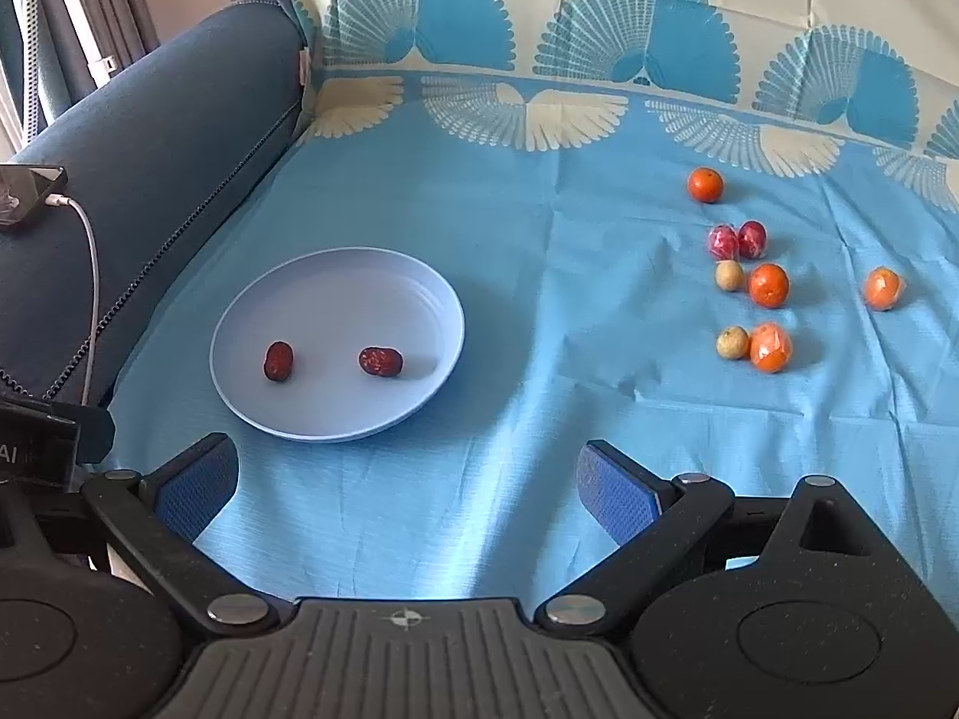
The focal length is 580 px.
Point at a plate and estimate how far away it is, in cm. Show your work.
Location: (334, 302)
Opposite edges: (211, 344), (462, 344)
Apparent size = 462 − 211 = 251 px
Real size ≈ 19.7 cm
Depth = focal length × real size / apparent size = 580 × 19.7 / 251 = 45.5 cm
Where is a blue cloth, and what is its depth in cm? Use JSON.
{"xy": [576, 261], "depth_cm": 49.9}
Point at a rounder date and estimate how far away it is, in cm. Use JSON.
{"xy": [376, 361], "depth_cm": 41.5}
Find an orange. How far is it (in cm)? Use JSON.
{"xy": [768, 339], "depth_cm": 37.2}
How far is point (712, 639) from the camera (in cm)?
4.8
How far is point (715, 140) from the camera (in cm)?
60.3
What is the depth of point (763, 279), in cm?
41.4
